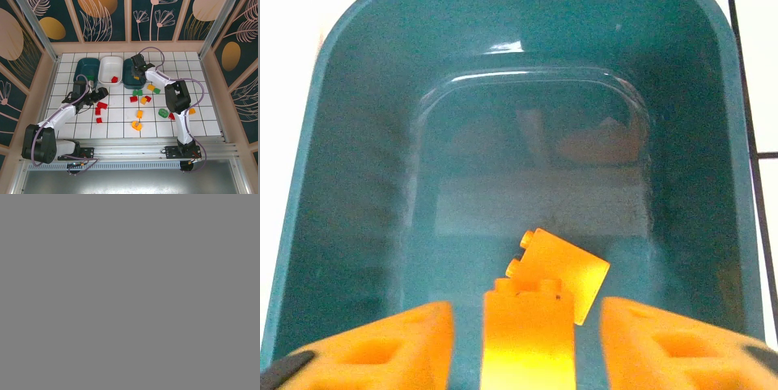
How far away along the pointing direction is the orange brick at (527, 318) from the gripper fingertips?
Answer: approximately 0.6 inches
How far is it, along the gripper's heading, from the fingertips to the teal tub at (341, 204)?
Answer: approximately 2.3 inches
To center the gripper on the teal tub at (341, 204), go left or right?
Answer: left
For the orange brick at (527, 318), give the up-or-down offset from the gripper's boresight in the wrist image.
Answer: down by 0.7 inches
